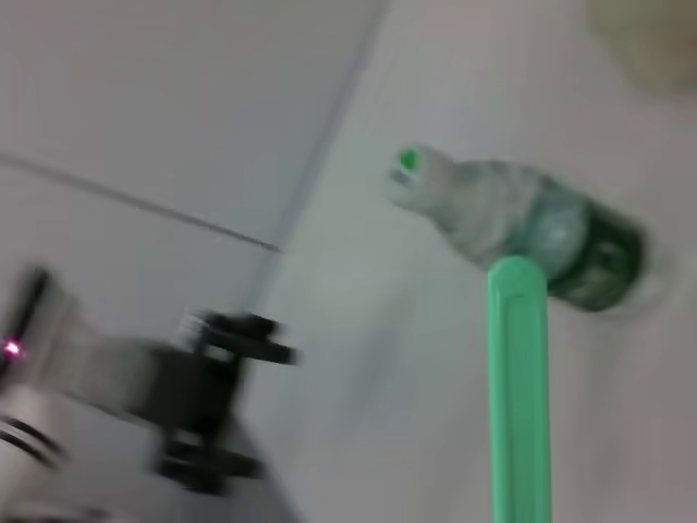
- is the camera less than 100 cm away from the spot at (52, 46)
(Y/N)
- Y.
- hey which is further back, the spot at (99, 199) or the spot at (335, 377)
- The spot at (99, 199).
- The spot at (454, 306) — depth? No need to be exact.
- 52 cm.
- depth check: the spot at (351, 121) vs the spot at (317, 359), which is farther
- The spot at (351, 121).
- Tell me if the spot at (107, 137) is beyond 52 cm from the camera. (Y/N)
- Y.
